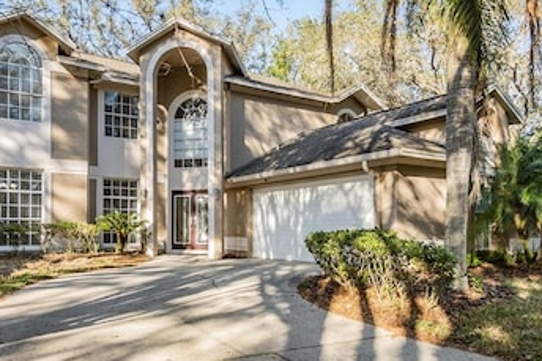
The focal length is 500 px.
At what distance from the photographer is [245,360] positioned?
205 inches

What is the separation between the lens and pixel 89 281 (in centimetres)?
1016

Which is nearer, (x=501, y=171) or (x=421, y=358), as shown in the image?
(x=421, y=358)

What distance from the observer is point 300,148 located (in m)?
15.8

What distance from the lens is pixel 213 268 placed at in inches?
502

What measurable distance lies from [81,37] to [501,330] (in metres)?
23.7

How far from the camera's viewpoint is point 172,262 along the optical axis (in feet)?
46.5

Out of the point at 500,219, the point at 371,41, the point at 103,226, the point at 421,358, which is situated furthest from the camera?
the point at 371,41

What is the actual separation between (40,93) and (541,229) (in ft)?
46.2

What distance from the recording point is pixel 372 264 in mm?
8009

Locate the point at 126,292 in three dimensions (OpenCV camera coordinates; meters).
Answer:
(-2.66, 2.04, 8.92)

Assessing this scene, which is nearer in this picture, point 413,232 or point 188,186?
point 413,232

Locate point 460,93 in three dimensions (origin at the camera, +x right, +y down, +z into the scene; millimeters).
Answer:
(3065, -1447, 8654)

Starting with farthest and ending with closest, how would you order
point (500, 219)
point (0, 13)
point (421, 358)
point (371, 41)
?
point (371, 41), point (500, 219), point (421, 358), point (0, 13)

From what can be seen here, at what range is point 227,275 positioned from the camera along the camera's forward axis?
37.6 ft

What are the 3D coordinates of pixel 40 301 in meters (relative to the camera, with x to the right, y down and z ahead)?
(-3.81, 2.00, 7.84)

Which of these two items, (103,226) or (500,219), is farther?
(103,226)

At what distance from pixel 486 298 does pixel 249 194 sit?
30.4 ft

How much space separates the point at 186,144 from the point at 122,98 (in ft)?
9.86

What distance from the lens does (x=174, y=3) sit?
3.73 meters

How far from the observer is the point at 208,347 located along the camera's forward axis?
559 cm

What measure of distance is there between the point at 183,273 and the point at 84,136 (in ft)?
22.7

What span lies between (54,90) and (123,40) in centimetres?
1119
